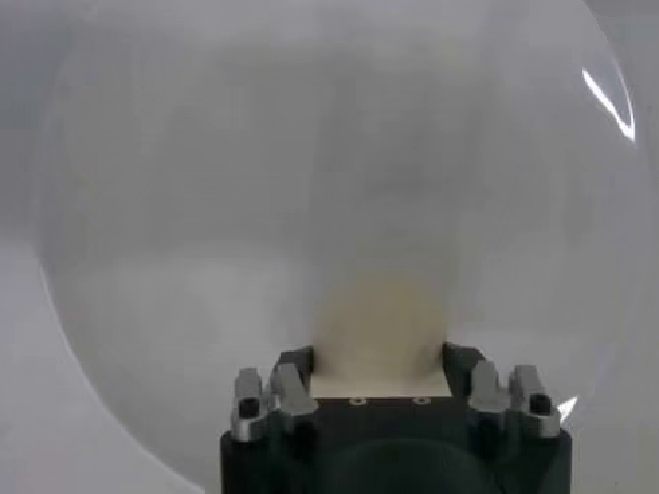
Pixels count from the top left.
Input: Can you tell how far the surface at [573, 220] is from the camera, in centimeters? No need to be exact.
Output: I'd say 25 cm.
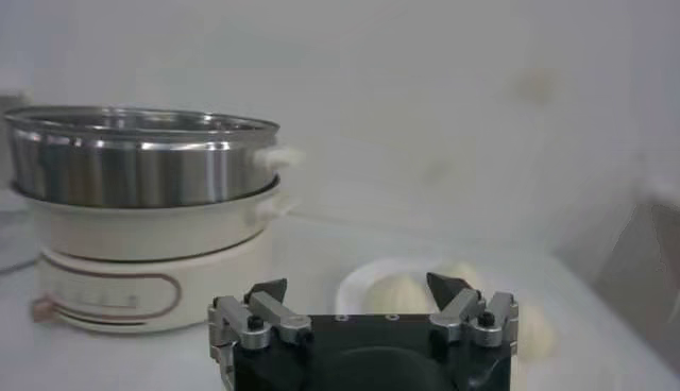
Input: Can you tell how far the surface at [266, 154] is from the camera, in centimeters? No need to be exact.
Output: I'd say 40 cm.
